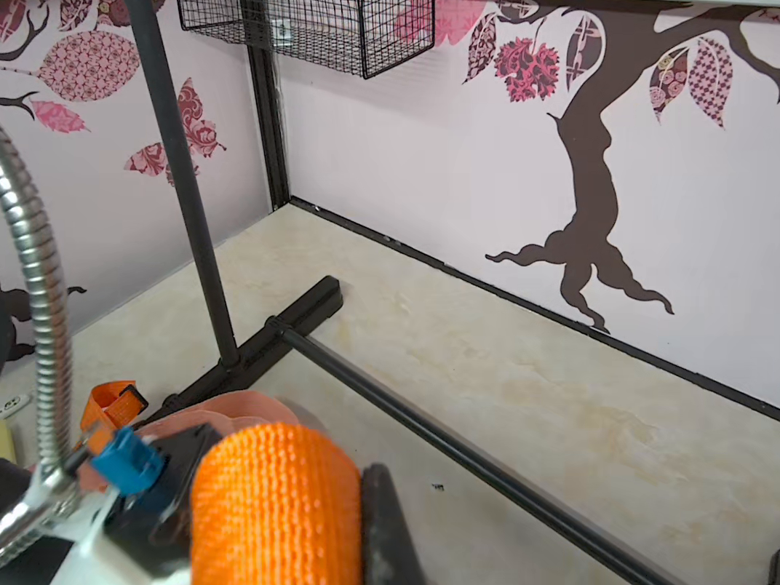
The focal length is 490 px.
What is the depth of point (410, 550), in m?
0.074
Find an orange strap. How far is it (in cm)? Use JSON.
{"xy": [273, 499], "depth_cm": 7.4}
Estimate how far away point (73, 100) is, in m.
0.686
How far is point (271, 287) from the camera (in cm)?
78.3
